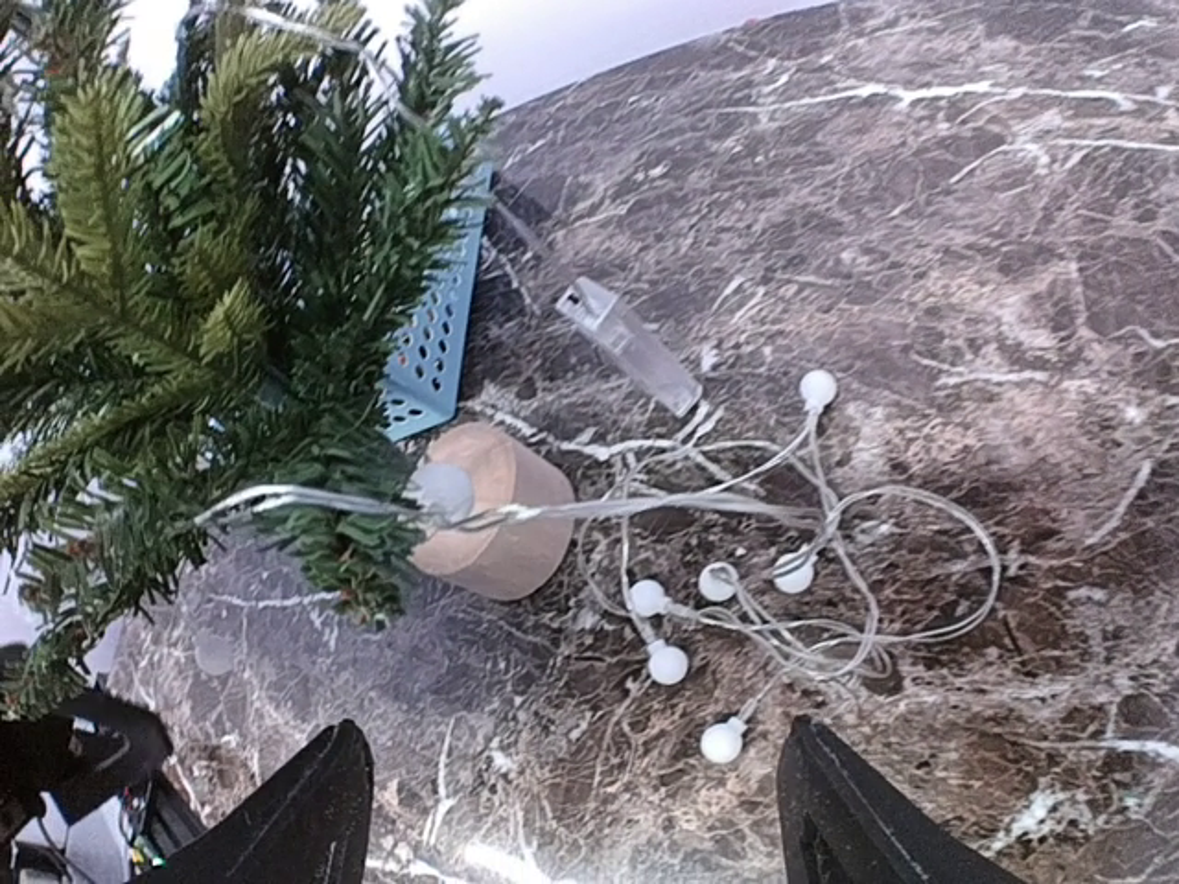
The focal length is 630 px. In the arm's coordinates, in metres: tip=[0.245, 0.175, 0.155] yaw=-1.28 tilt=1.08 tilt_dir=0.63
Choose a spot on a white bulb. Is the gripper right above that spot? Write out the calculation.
White bulb: at (669, 662)
Going straight down, the gripper lands at: (795, 760)
Error right in the image ≈ -0.047 m
Error up in the image ≈ 0.045 m
Image right, in the arm's axes = (cos(yaw), sin(yaw)) = (cos(-1.28), sin(-1.28)) = (0.287, -0.958)
Image up, in the arm's axes = (-sin(yaw), cos(yaw)) = (0.958, 0.287)
Move = error right × image right + error up × image up = -0.047 × (0.287, -0.958) + 0.045 × (0.958, 0.287) = (0.030, 0.058) m
Goal = tip + move = (0.245, 0.175) + (0.030, 0.058) = (0.275, 0.233) m
Distance to move = √(0.030² + 0.058²) = 0.065 m
Lined up (within 0.02 m)? 0.065 ≥ 0.02, so no
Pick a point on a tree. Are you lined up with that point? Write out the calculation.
Tree: at (223, 240)
Going straight down, the gripper lands at: (795, 760)
Error right in the image ≈ -0.075 m
Error up in the image ≈ 0.120 m
Image right, in the arm's axes = (cos(yaw), sin(yaw)) = (cos(-1.28), sin(-1.28)) = (0.287, -0.958)
Image up, in the arm's axes = (-sin(yaw), cos(yaw)) = (0.958, 0.287)
Move = error right × image right + error up × image up = -0.075 × (0.287, -0.958) + 0.120 × (0.958, 0.287) = (0.093, 0.106) m
Goal = tip + move = (0.245, 0.175) + (0.093, 0.106) = (0.338, 0.281) m
Distance to move = √(0.093² + 0.106²) = 0.141 m
Lined up (within 0.02 m)? 0.141 ≥ 0.02, so no
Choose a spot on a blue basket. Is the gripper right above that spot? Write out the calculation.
Blue basket: at (424, 376)
Going straight down, the gripper lands at: (795, 760)
Error right in the image ≈ -0.179 m
Error up in the image ≈ 0.224 m
Image right, in the arm's axes = (cos(yaw), sin(yaw)) = (cos(-1.28), sin(-1.28)) = (0.287, -0.958)
Image up, in the arm's axes = (-sin(yaw), cos(yaw)) = (0.958, 0.287)
Move = error right × image right + error up × image up = -0.179 × (0.287, -0.958) + 0.224 × (0.958, 0.287) = (0.163, 0.236) m
Goal = tip + move = (0.245, 0.175) + (0.163, 0.236) = (0.408, 0.411) m
Distance to move = √(0.163² + 0.236²) = 0.287 m
Lined up (within 0.02 m)? 0.287 ≥ 0.02, so no
